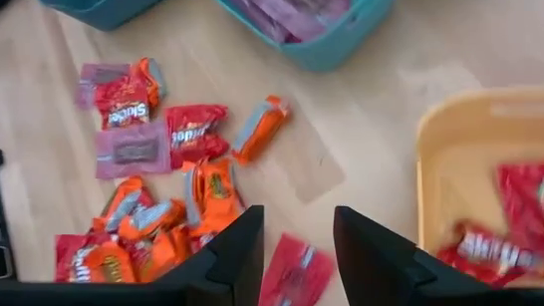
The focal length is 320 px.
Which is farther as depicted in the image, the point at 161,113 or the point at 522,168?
the point at 161,113

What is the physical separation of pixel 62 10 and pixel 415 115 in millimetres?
425

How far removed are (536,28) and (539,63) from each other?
32 mm

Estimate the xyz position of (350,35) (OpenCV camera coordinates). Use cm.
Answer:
(6.7, -10.1, 27.6)

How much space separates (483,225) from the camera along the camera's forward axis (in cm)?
24.9

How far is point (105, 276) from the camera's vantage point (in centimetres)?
33.5

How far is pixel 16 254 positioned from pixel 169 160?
0.262 meters

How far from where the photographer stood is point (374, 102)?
305 millimetres

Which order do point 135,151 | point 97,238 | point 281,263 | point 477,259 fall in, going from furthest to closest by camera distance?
1. point 135,151
2. point 97,238
3. point 281,263
4. point 477,259

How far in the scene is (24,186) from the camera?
43.9cm

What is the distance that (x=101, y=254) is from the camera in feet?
1.103

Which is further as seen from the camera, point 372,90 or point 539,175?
point 372,90

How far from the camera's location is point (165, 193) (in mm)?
360

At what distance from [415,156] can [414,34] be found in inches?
4.69

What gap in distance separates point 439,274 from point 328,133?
25.7 centimetres

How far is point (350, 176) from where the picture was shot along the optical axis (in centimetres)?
29.7

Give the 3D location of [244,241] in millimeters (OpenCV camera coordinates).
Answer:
(-6, 21, 75)

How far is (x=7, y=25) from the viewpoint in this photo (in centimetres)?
53.7

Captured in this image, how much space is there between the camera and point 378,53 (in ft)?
1.030

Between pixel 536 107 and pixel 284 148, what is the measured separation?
0.199m

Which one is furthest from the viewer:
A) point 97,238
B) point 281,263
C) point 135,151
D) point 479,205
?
point 135,151

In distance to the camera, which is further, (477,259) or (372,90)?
(372,90)

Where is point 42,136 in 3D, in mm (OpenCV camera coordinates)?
(-326, -24, 450)
